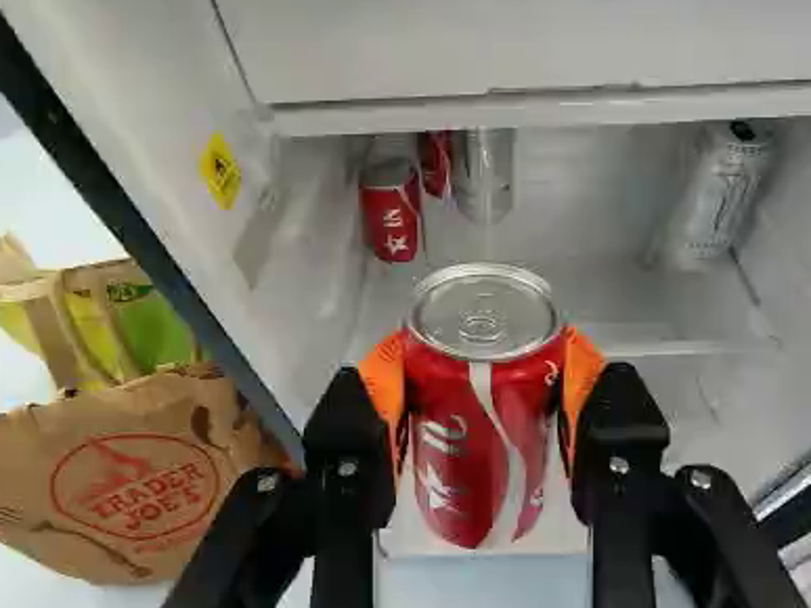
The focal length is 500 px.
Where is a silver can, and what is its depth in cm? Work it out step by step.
Location: (485, 149)
Opposite edges: (451, 176), (512, 176)
Size in the image = 512 - 451 = 61 px
Real size: about 6.3 cm
Depth = focal length * real size / size in the image = 500 * 6.3 / 61 = 51.6 cm
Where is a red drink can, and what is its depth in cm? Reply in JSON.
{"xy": [485, 338], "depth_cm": 15.7}
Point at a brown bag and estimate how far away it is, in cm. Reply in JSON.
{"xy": [103, 483], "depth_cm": 57.7}
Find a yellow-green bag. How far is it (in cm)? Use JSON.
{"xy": [97, 321], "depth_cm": 75.0}
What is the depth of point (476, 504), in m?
0.175
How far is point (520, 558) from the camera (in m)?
0.707
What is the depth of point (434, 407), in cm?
15.6
